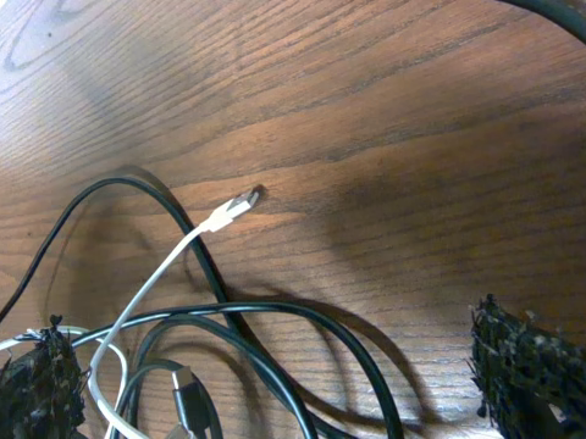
Comparing the spot at pixel (585, 166) with the spot at pixel (151, 256), the object at greater depth is the spot at pixel (151, 256).
The spot at pixel (44, 34) and the spot at pixel (377, 370) differ in depth, and the closer of them is the spot at pixel (377, 370).
The depth of the spot at pixel (151, 245) is 21.9 cm.
From the lens, the spot at pixel (340, 410) is about 14.6 cm away.
Along the camera's viewing axis, the spot at pixel (455, 399) is 12.6 cm out.
Measured point to point, the spot at pixel (377, 370) and the spot at pixel (340, 410) are 2.3 cm apart.
The distance from the spot at pixel (151, 256) to the spot at pixel (151, 245) is 0.6 cm.
